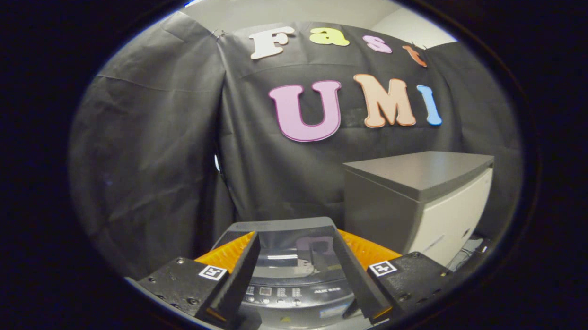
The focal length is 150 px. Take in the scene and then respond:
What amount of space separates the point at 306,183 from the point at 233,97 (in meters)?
0.580

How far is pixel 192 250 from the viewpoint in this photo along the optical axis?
32.5 centimetres

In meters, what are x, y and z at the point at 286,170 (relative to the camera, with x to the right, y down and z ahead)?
(-0.032, 0.029, 0.700)

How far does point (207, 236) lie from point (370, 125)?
81.6cm

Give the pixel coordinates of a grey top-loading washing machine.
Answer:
[280,225]

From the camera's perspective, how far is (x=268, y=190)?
0.719 metres

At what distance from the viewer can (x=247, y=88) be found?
0.643 metres

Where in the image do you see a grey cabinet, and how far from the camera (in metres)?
(417,201), 0.133 metres

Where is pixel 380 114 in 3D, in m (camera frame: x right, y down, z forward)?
(0.387, -0.268, 0.586)

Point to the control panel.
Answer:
(275, 291)

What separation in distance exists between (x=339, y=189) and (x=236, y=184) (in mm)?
467

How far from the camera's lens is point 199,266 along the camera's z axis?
0.060 meters

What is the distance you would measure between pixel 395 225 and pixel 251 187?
618 millimetres

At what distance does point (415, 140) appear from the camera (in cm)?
61.2

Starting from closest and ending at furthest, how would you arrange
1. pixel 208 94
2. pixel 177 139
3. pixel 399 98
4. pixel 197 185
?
pixel 177 139 < pixel 197 185 < pixel 208 94 < pixel 399 98

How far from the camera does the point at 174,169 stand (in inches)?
13.76

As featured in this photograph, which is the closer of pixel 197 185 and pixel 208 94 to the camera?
pixel 197 185

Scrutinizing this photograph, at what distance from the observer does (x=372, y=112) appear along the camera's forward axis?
0.585 metres

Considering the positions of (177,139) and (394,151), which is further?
(394,151)

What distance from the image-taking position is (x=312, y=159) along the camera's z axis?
2.242 feet
